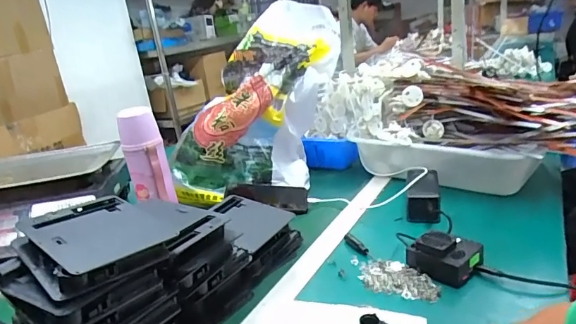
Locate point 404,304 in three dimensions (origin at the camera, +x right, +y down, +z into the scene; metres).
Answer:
(0.141, 0.173, 0.522)

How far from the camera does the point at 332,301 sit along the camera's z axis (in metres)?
0.532

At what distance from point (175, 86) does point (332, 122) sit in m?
1.501

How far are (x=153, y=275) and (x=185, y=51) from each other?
2.143 metres

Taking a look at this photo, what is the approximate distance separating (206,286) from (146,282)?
105mm

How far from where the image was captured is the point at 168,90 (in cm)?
231.5

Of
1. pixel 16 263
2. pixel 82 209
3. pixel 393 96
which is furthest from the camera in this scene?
pixel 393 96

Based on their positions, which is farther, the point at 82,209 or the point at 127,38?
the point at 127,38

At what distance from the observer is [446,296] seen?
530 millimetres

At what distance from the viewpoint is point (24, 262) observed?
40.6 centimetres

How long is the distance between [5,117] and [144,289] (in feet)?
5.657

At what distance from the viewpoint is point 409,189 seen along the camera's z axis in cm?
73.2

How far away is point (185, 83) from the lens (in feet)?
7.911

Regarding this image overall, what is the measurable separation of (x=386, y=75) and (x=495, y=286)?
503 millimetres

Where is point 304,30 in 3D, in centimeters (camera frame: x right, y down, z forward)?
(3.8, -29.7, 97.1)

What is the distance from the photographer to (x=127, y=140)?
682 mm

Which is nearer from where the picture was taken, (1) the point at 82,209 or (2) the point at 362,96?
(1) the point at 82,209

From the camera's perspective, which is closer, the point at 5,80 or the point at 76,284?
the point at 76,284

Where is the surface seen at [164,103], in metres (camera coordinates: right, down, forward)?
(-0.685, -0.327, 2.357)

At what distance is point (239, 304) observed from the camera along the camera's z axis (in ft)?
1.891

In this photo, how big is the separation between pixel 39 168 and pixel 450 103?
34.02 inches

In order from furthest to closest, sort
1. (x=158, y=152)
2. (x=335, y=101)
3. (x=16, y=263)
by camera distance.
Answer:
(x=335, y=101) > (x=158, y=152) > (x=16, y=263)

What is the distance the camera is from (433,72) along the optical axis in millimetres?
879
